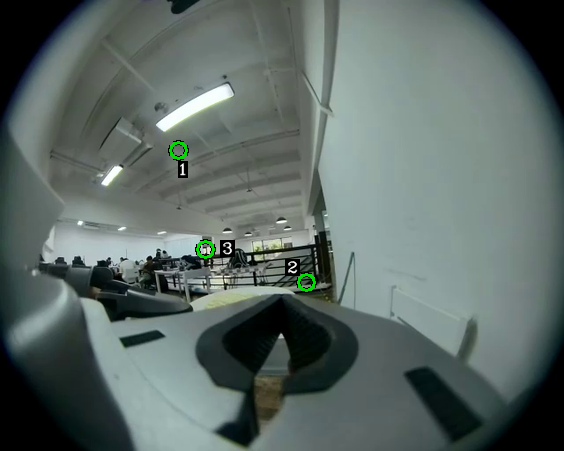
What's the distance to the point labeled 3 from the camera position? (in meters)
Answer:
4.90
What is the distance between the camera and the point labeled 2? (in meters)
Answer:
3.14
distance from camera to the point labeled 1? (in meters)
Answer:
2.46
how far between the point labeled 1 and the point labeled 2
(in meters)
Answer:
4.54
